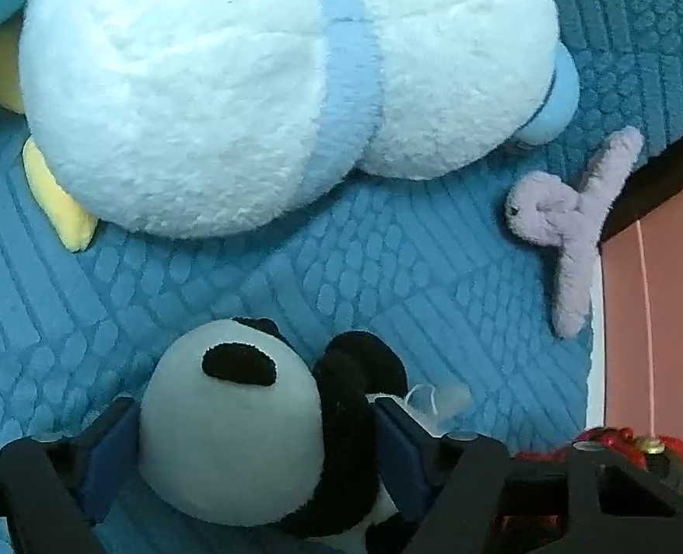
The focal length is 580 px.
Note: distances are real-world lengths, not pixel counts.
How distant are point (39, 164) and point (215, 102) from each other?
0.079 m

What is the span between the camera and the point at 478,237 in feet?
0.967

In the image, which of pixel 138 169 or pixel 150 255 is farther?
pixel 150 255

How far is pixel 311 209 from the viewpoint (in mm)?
244

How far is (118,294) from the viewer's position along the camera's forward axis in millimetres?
192

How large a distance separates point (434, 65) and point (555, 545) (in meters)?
0.172

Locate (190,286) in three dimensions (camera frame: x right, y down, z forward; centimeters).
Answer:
(-5.4, 0.3, 20.6)

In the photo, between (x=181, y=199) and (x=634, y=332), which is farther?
(x=634, y=332)

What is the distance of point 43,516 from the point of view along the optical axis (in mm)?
69

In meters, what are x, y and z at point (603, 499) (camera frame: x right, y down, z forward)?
(0.045, 0.037, 0.087)

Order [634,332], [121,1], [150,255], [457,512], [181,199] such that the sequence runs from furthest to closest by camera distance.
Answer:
[634,332], [150,255], [181,199], [121,1], [457,512]

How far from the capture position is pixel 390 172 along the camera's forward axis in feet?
0.800

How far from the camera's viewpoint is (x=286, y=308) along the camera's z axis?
222 millimetres

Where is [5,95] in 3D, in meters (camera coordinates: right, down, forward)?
(-0.114, -0.064, 0.171)

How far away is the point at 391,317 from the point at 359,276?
22mm

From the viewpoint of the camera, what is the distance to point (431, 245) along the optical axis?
27.4 centimetres

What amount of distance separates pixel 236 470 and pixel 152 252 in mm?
102

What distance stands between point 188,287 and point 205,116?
0.080 metres

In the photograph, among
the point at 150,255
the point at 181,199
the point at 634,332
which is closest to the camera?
the point at 181,199

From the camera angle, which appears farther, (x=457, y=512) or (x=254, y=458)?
(x=254, y=458)

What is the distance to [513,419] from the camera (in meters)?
0.267

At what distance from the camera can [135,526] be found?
16.8 centimetres
